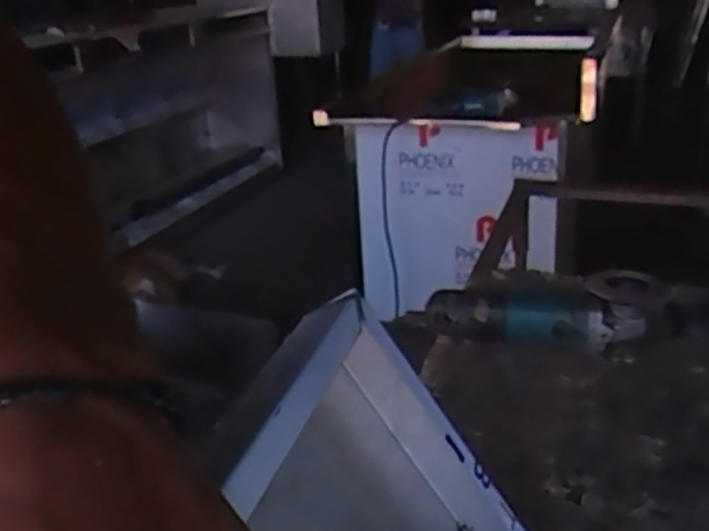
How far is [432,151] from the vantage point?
2.402 metres

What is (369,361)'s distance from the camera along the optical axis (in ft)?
1.413

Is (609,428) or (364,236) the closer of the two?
(609,428)

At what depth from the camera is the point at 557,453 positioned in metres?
0.748

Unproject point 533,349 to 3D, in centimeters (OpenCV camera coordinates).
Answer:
(22.1, 10.3, 91.7)

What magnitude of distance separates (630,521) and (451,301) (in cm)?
38.3

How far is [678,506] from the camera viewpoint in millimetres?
659

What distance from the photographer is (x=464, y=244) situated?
8.065 ft

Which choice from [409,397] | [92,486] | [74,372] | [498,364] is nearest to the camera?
[92,486]

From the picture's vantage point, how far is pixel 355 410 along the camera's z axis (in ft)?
1.487

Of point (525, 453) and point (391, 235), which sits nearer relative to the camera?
point (525, 453)

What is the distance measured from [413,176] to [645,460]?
5.928 feet

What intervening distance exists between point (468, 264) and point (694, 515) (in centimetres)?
184.1

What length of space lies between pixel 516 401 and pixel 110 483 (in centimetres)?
72.1

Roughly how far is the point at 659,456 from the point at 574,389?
14.1 cm

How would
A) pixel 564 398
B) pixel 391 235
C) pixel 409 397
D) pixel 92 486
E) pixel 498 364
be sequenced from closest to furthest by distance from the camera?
pixel 92 486, pixel 409 397, pixel 564 398, pixel 498 364, pixel 391 235

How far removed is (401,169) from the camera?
2475 mm

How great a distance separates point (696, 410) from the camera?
81.3 cm

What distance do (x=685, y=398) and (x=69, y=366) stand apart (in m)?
0.798

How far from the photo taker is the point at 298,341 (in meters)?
0.412

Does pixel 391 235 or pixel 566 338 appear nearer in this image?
pixel 566 338

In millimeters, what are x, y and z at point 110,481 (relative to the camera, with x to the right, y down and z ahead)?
(-57, 51, 181)

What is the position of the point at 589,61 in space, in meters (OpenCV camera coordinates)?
(0.760, -0.659, 2.393)
